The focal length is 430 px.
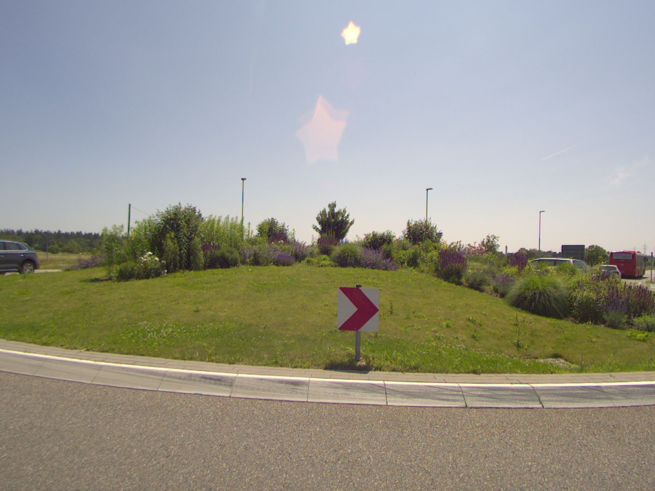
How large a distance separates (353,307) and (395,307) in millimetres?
3136

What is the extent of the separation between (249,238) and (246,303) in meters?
8.69

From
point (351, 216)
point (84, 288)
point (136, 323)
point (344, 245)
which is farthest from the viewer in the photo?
point (351, 216)

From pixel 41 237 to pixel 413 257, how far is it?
33.6m

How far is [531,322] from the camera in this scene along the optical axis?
7.99 metres

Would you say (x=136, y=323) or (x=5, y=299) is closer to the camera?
(x=136, y=323)

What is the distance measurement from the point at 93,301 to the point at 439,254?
879 cm

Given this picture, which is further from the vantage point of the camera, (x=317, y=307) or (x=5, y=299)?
(x=5, y=299)

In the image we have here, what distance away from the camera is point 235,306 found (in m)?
7.67

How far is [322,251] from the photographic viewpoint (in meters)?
15.3

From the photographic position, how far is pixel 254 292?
28.9 ft

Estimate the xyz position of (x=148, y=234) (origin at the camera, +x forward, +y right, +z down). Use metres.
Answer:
(12.26, -5.17, -0.31)

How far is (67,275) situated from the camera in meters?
11.5

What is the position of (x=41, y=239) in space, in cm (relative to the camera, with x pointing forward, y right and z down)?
(3475, -2360, -49)

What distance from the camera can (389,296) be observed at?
8.83 meters

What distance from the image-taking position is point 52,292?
9.13 m

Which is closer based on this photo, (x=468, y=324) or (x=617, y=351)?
(x=617, y=351)

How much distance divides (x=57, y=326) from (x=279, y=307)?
3.48 metres

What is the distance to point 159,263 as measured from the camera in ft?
38.5

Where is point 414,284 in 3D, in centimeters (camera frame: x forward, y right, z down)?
(1021, 204, 87)

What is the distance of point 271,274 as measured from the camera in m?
10.4

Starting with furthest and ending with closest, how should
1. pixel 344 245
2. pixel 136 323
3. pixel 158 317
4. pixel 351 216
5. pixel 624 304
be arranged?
1. pixel 351 216
2. pixel 344 245
3. pixel 624 304
4. pixel 158 317
5. pixel 136 323

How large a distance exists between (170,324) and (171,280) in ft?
12.8
